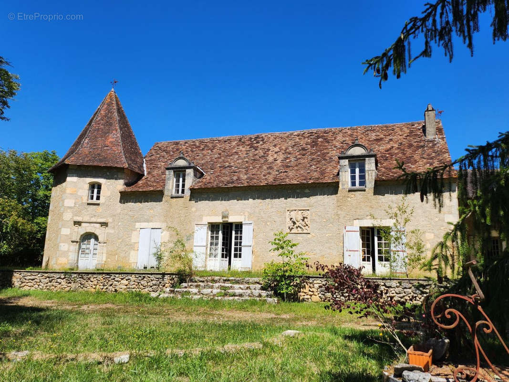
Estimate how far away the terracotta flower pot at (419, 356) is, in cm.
361.1
